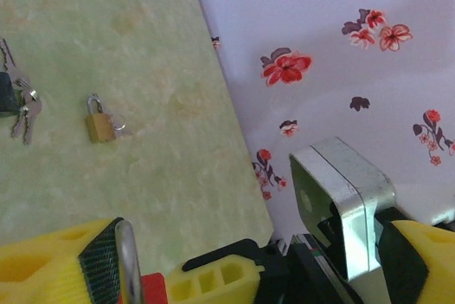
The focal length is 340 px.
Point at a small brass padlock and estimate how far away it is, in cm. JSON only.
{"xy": [99, 121], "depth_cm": 29.8}
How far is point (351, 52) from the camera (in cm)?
75.5
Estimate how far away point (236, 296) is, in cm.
15.1
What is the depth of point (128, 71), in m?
0.387
